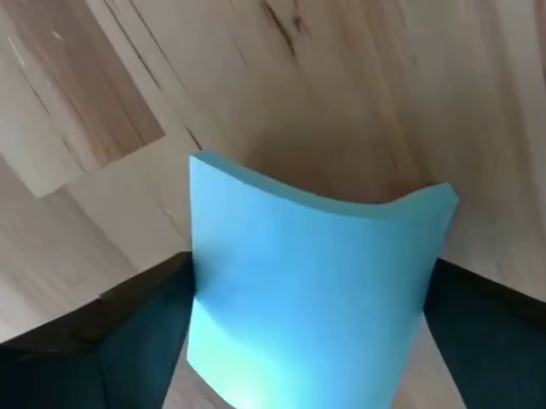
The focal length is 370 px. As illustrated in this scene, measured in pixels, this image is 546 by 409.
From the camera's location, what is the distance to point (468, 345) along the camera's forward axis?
8.2cm

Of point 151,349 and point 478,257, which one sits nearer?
point 151,349

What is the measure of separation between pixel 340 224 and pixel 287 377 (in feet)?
0.144

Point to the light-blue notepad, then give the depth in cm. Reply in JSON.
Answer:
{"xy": [312, 297], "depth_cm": 8.3}

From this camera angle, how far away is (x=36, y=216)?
109mm

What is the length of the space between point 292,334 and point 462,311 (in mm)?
40

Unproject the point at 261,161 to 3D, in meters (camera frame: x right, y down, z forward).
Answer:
(-0.003, -0.011, 0.097)

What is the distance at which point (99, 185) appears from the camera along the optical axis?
103mm

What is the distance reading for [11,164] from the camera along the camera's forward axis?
102 mm

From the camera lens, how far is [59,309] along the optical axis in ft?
0.406

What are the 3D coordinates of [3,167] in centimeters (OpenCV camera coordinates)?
(-7.4, -1.0, 10.3)

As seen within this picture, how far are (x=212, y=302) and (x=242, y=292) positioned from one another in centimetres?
1.3

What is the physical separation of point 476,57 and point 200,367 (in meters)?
0.111

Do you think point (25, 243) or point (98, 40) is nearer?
point (98, 40)

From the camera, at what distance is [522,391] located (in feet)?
0.218

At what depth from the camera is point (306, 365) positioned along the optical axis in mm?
89

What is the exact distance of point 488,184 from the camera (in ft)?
0.314
